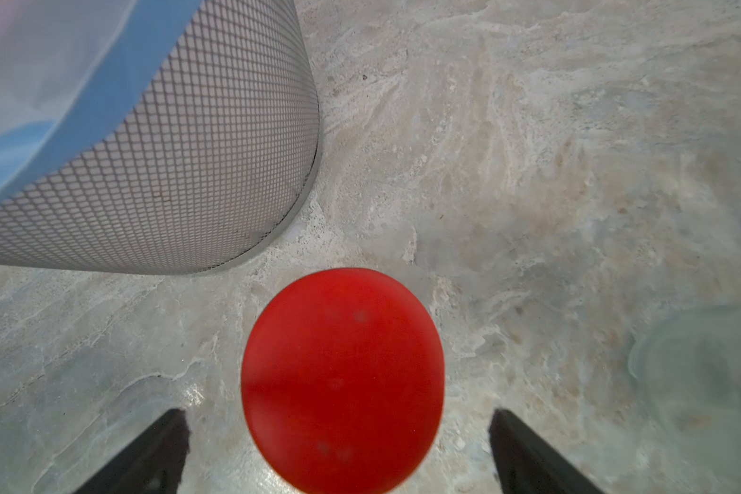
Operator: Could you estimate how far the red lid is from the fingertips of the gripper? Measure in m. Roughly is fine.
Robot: 0.01 m.
